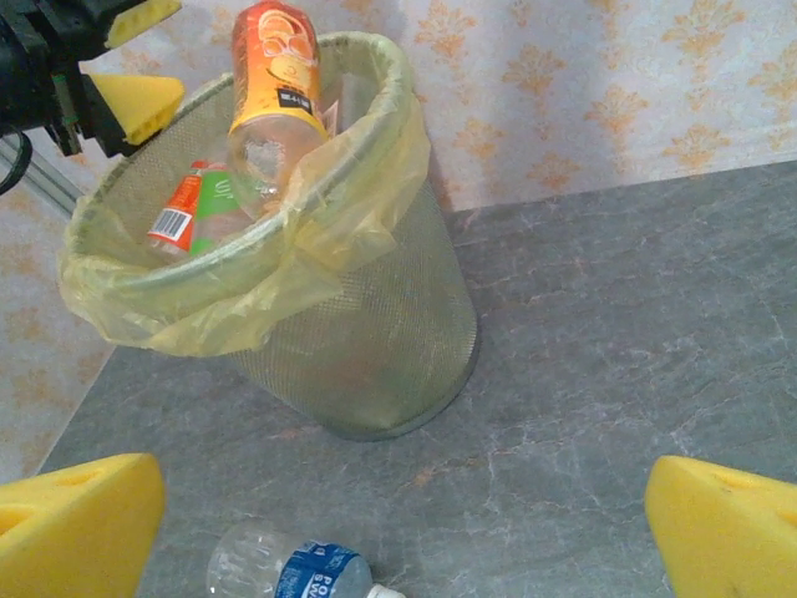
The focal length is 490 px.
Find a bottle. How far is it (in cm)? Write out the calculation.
Pixel: (278, 125)
Edges: (236, 108), (319, 111)
Span in pixels = √((319 - 236)² + (111 - 108)²) = 83 px
True span ≈ 5.2 cm
Depth = focal length · true span / span in pixels = 490 · 5.2 / 83 = 30.7 cm
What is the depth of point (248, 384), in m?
0.584
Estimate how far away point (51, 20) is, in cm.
26.2
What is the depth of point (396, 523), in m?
0.413
